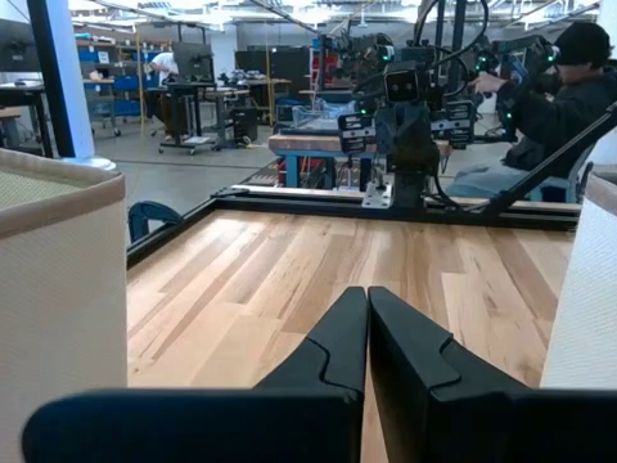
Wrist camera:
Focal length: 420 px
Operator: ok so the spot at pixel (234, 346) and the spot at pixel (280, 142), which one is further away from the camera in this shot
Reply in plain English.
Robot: As for the spot at pixel (234, 346) and the spot at pixel (280, 142), the farther away is the spot at pixel (280, 142).
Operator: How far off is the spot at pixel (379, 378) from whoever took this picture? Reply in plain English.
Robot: The distance between the lens and the spot at pixel (379, 378) is 3.4 in.
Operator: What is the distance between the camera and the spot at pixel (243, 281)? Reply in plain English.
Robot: The spot at pixel (243, 281) appears at a camera distance of 21.4 in.
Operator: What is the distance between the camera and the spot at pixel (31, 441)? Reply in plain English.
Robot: The spot at pixel (31, 441) is at a depth of 1.5 in.
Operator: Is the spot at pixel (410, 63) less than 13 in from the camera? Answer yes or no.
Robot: no
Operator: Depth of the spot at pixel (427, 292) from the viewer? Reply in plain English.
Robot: Looking through the camera, the spot at pixel (427, 292) is about 19.9 in away.
